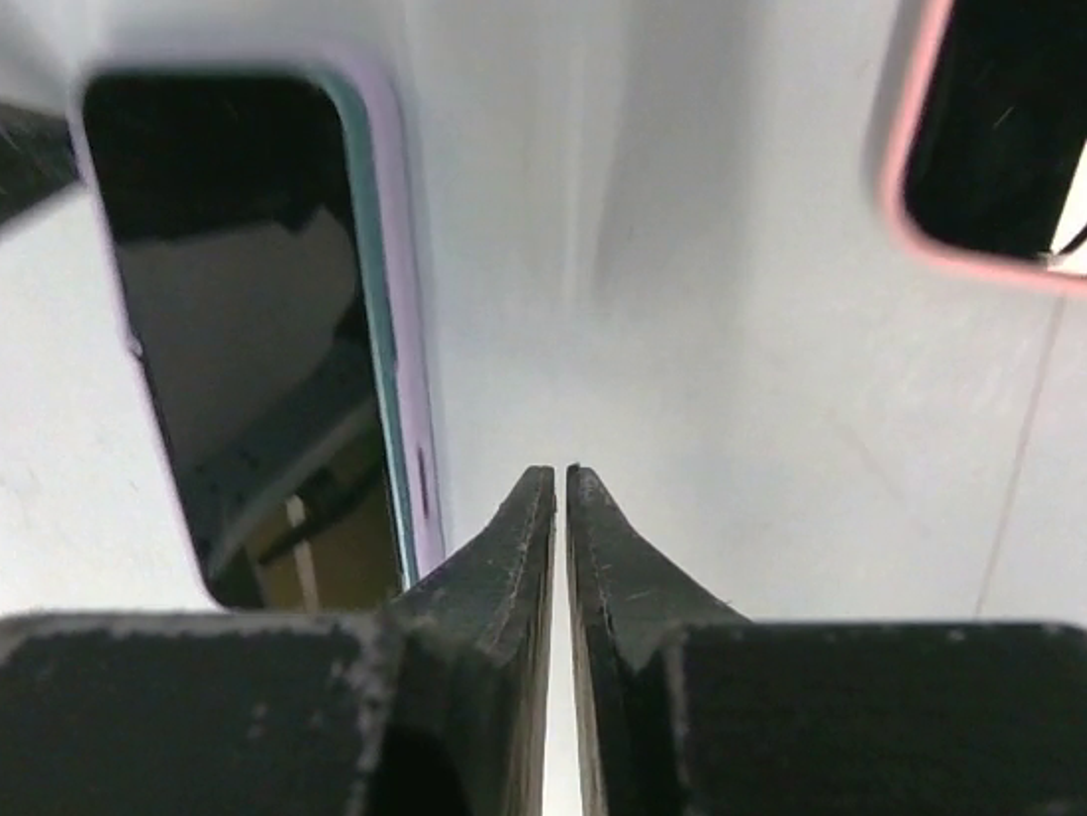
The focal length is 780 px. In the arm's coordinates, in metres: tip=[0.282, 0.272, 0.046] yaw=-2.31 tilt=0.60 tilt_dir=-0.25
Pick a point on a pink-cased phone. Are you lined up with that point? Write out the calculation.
Pink-cased phone: pixel (351, 76)
Going straight down, the gripper lands at: (601, 426)
Gap right in the picture ≈ -0.053 m
Gap up in the picture ≈ 0.075 m
Picture right, in the arm's axes = (cos(yaw), sin(yaw)) = (cos(-2.31), sin(-2.31)) = (-0.674, -0.739)
Picture up, in the arm's axes = (-sin(yaw), cos(yaw)) = (0.739, -0.674)
Move = gap right · picture right + gap up · picture up = -0.053 · (-0.674, -0.739) + 0.075 · (0.739, -0.674) = (0.091, -0.011) m
Goal = tip + move = (0.282, 0.272) + (0.091, -0.011) = (0.373, 0.261) m
Distance to move = √(0.091² + (-0.011)²) = 0.092 m
Lined up (within 0.02 m)? 0.092 ≥ 0.02, so no
